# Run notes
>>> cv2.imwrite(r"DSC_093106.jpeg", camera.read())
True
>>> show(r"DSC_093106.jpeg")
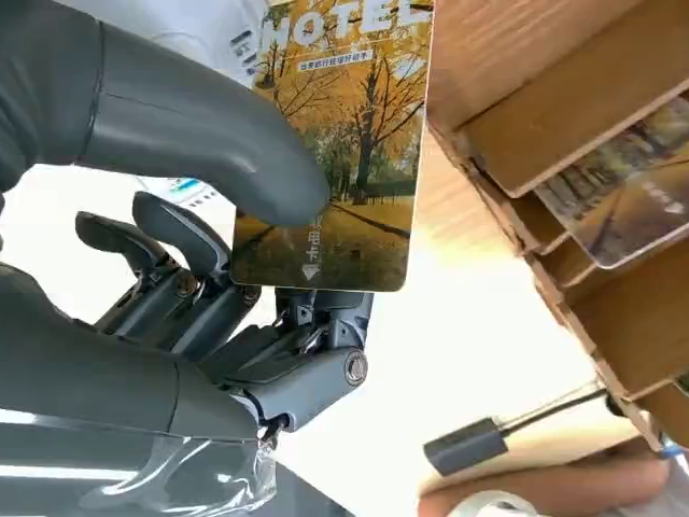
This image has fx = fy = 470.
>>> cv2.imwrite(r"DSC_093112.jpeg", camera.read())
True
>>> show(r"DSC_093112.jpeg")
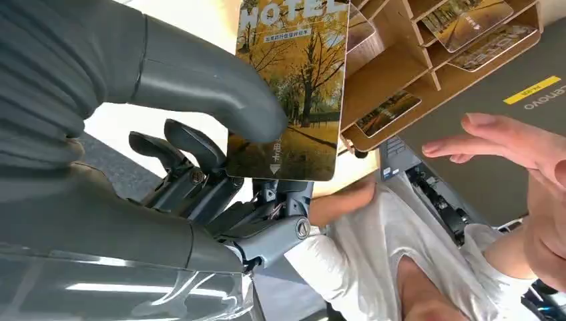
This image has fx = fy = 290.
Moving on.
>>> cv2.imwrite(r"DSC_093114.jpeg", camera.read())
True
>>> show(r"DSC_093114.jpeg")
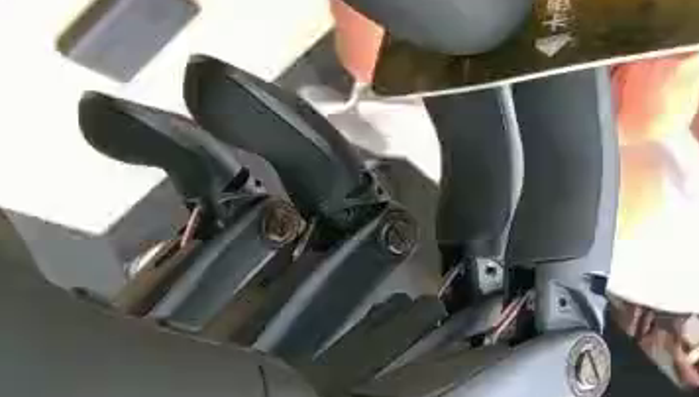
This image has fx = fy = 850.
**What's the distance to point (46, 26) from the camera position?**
520 mm

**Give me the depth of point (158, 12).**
533 mm

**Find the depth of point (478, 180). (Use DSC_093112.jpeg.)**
340 mm

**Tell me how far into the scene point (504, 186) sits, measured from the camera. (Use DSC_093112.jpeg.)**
322 mm

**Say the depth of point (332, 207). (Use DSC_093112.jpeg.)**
664 mm

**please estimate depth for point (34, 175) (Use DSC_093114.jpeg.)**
611 mm

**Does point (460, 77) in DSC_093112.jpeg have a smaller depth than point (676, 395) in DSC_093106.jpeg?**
no

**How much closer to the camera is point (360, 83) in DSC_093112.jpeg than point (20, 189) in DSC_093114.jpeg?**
314 mm

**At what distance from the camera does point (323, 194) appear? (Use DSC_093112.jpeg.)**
662 mm

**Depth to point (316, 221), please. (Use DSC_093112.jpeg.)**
661 mm

